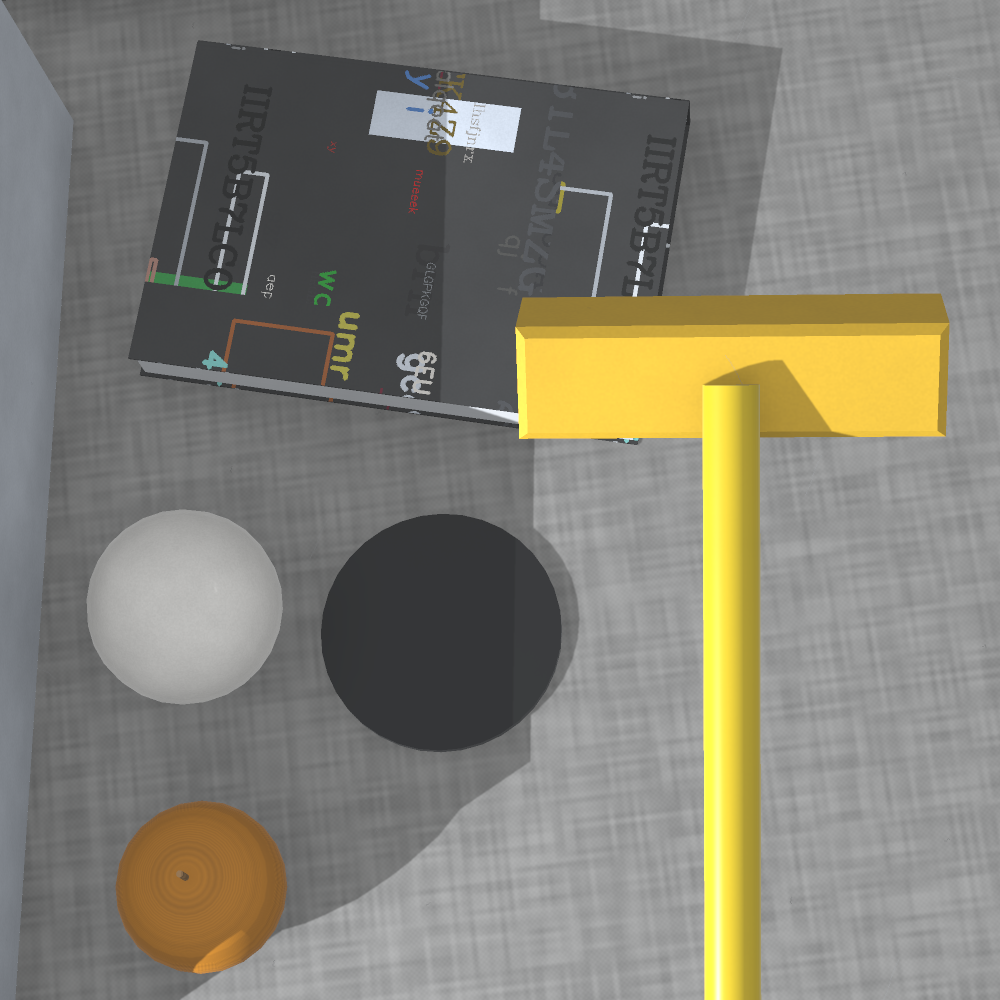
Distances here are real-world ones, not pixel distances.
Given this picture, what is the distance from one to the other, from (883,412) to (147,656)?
0.44 meters

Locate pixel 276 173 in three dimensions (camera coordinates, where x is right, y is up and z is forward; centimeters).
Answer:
(-8.9, 13.0, 99.6)

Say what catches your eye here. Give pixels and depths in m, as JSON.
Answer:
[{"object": "coaster", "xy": [441, 632], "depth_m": 0.959}]

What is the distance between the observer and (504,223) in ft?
3.22

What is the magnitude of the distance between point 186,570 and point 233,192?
0.17 m

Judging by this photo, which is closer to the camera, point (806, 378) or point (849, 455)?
point (806, 378)

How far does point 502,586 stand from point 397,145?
182 mm

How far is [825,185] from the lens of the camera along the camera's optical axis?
999mm

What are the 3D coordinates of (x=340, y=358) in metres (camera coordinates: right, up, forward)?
(-0.062, 0.055, 0.973)

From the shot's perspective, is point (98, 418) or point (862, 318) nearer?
point (862, 318)

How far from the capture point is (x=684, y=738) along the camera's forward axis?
0.94m

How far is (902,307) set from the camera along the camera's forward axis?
1.732ft

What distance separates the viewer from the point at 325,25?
103.6 cm

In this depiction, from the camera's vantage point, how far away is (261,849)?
90.3 cm

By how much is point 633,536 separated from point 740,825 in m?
0.45

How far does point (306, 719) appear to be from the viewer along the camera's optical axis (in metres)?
0.96

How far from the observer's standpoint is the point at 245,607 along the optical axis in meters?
0.91

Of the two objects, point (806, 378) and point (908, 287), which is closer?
point (806, 378)
